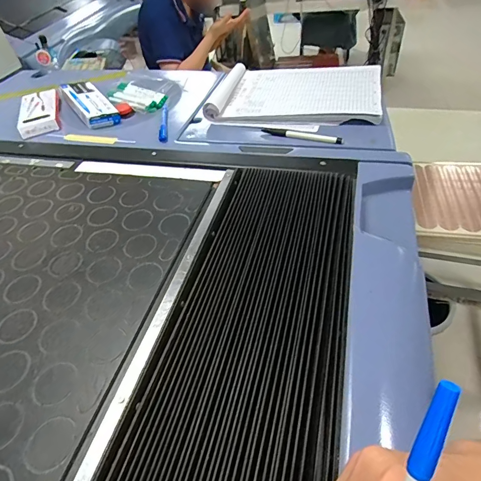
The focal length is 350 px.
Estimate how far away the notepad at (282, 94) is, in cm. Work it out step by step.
Edge pixels: (211, 92), (382, 95)
True span ~ 32.4 cm
Span in pixels = sqrt((382 - 211)**2 + (95 - 92)**2) = 171 px
Depth = focal length * true span / span in pixels = 350 * 32.4 / 171 = 66.3 cm
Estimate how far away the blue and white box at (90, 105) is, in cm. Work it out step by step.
Edge pixels: (70, 83), (109, 127)
True span ~ 12.7 cm
Span in pixels = sqrt((109 - 70)**2 + (127 - 83)**2) = 59 px
Depth = focal length * true span / span in pixels = 350 * 12.7 / 59 = 75.3 cm
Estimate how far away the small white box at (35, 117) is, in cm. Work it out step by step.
Edge pixels: (38, 92), (38, 136)
True span ~ 9.1 cm
Span in pixels = 136 - 92 = 44 px
Depth = focal length * true span / span in pixels = 350 * 9.1 / 44 = 72.4 cm
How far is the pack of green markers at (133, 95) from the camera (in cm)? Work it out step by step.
Edge pixels: (109, 90), (162, 107)
True span ~ 12.4 cm
Span in pixels = sqrt((162 - 109)**2 + (107 - 90)**2) = 56 px
Depth = focal length * true span / span in pixels = 350 * 12.4 / 56 = 77.5 cm
